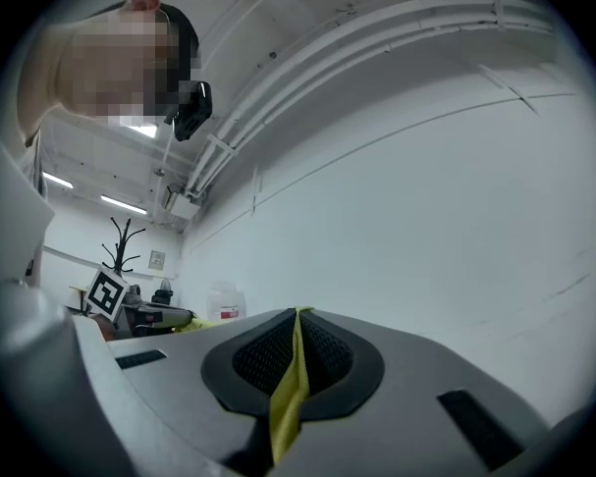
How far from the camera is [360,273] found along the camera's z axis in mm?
672

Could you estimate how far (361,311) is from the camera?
0.620m

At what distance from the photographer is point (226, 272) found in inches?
61.45

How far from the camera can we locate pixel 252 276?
1.220 meters

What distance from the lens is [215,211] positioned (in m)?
2.312

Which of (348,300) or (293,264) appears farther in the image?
(293,264)

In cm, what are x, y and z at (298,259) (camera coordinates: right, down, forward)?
(0.6, 13.5, 94.2)

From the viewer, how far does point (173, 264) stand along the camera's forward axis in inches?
144.86

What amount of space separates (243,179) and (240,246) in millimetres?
1004

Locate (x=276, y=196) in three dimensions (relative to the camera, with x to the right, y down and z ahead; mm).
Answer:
(-192, -368, 1275)

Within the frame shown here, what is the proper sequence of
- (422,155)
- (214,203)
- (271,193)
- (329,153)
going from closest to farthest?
(422,155), (329,153), (271,193), (214,203)

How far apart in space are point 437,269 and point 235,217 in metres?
1.875

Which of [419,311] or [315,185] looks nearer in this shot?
[419,311]

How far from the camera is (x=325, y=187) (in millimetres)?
940

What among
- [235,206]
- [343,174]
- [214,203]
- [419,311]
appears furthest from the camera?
[214,203]

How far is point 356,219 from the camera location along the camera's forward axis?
0.752 m

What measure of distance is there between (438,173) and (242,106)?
4.881 feet

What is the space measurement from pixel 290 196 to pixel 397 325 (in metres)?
1.070

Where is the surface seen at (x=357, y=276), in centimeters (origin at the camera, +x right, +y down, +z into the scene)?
(28.9, 18.5, 67.8)

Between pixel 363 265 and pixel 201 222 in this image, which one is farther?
pixel 201 222

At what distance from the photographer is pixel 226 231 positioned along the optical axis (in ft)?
5.959

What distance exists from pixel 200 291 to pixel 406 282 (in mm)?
2565

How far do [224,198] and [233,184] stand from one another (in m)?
0.284
